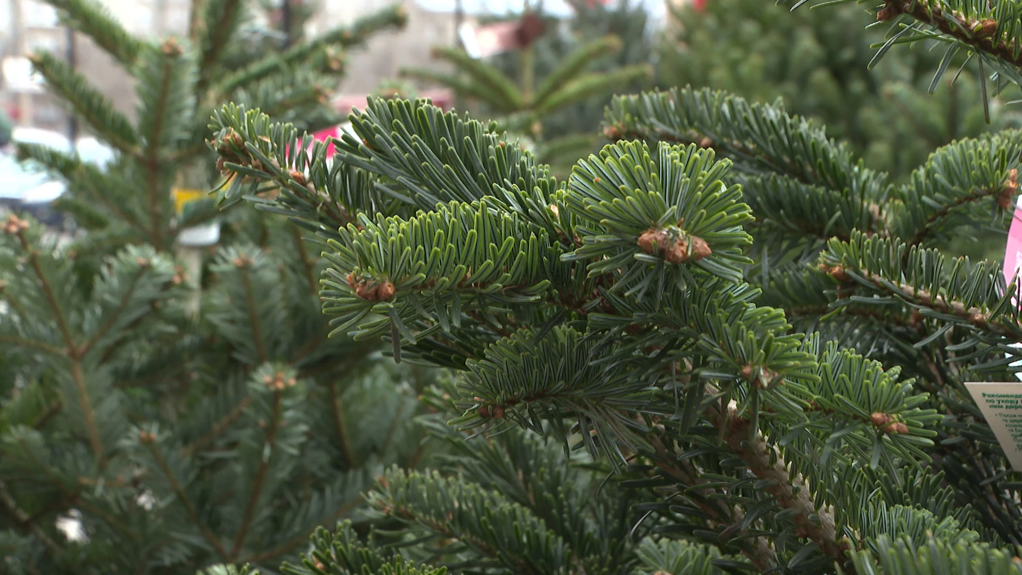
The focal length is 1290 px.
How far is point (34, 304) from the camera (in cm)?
134.8
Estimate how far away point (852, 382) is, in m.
0.76
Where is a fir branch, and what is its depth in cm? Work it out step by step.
Pixel: (257, 477)
Opposite edges: (235, 561), (280, 393)
Span in pixels = sqrt((280 - 235)**2 + (561 - 393)**2) = 174 px
Physical span ~ 17.0 cm
Distance from the camera = focal length * physical span / span in pixels = 1290 * 17.0 / 174 = 126.0 cm
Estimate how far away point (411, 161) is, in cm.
80.3
